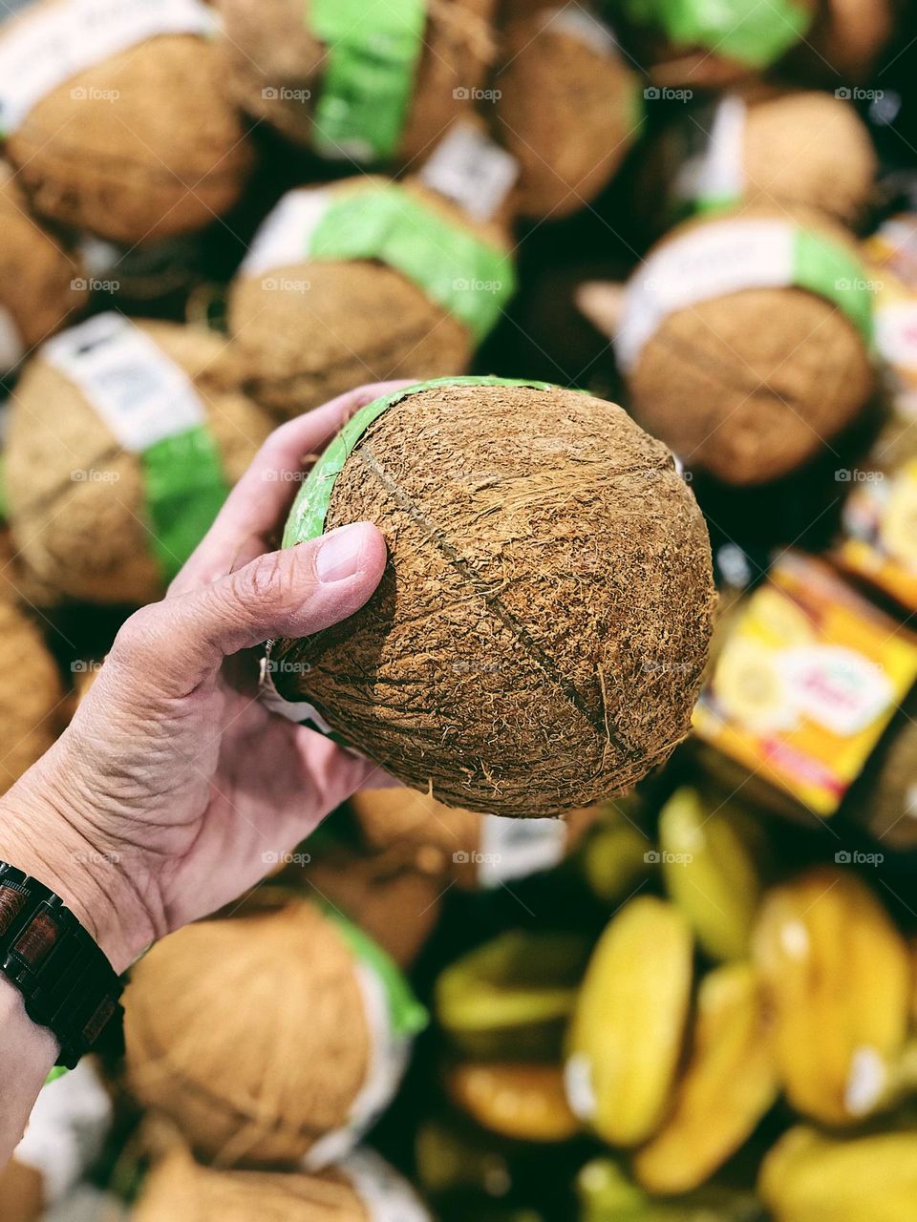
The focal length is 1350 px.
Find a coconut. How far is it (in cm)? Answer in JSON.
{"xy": [510, 596], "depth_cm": 34.1}
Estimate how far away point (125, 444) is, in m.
0.489
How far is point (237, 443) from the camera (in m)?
0.506
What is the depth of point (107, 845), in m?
0.396
